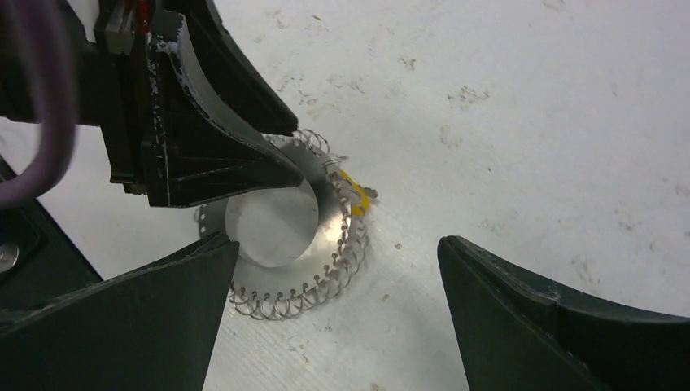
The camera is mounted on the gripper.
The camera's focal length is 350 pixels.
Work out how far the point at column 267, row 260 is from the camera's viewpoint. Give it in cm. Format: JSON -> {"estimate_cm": 30.9}
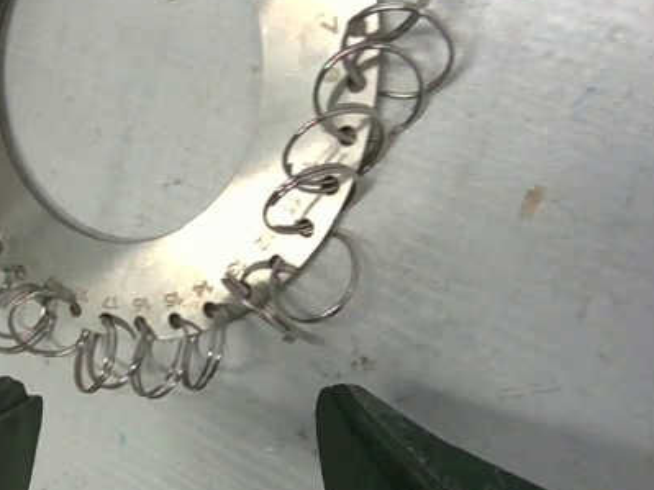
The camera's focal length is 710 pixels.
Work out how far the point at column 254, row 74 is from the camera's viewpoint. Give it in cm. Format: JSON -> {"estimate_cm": 17.2}
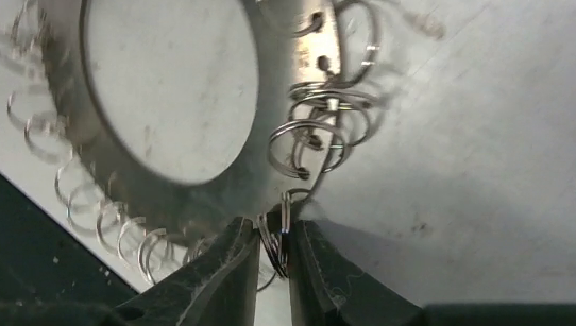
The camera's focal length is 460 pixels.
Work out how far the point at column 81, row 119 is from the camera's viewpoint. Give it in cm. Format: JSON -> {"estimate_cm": 20.0}
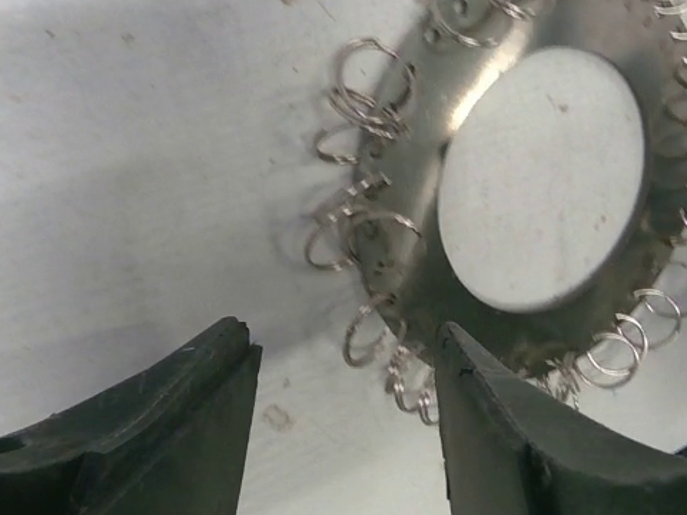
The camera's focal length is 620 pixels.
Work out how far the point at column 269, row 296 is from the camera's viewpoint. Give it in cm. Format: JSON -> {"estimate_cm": 17.4}
